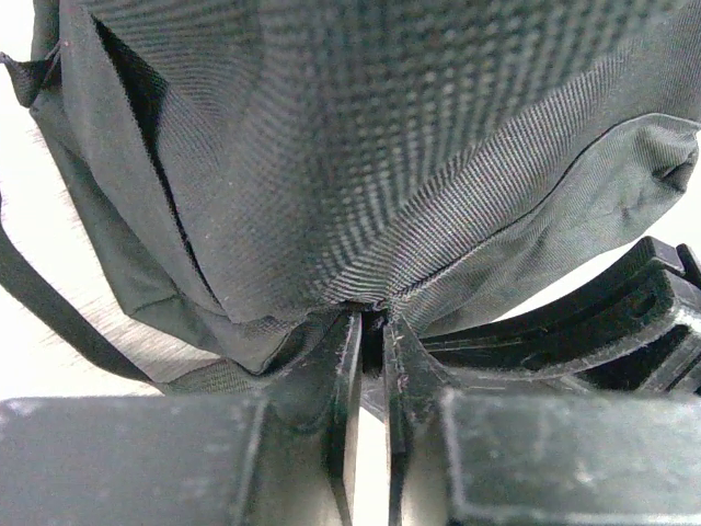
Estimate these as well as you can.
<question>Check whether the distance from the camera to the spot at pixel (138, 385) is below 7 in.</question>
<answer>no</answer>
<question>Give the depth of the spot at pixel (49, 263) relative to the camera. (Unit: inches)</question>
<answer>Approximately 9.9 in.</answer>
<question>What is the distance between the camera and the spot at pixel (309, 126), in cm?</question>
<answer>The camera is 8.4 cm from the spot at pixel (309, 126).</answer>
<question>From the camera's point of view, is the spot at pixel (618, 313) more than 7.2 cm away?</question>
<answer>yes</answer>
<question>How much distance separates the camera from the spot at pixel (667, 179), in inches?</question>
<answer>The spot at pixel (667, 179) sits about 9.2 in away.</answer>
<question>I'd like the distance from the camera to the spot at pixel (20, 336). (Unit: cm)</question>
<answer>The camera is 23.8 cm from the spot at pixel (20, 336).</answer>
